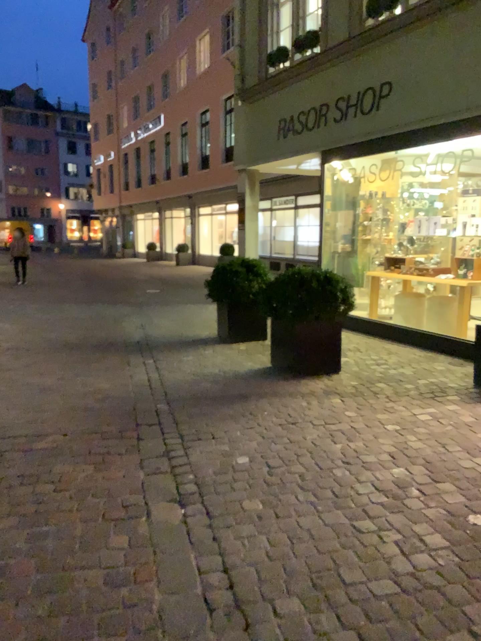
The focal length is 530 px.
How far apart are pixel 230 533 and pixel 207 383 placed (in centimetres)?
236

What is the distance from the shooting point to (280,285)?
15.4ft

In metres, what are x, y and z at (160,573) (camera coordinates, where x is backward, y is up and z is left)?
(-2.01, -0.98, 0.30)

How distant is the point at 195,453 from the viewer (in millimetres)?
3135

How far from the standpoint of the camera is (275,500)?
8.38 ft

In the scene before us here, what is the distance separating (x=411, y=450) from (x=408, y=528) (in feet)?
2.78

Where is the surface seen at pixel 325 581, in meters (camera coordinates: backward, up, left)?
(-1.97, -0.99, -0.32)

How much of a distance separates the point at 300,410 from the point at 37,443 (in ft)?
5.83

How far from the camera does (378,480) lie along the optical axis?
8.93 ft

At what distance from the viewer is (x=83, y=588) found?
1897 mm

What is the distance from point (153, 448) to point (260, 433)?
0.70 m

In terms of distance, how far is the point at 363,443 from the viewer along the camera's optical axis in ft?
10.5

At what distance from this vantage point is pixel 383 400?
3994 mm

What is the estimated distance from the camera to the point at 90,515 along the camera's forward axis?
7.81 ft

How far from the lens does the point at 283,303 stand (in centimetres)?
472

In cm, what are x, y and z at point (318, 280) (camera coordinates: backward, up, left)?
(-462, 29, -68)

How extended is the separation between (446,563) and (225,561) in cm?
85

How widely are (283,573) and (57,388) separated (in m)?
2.84
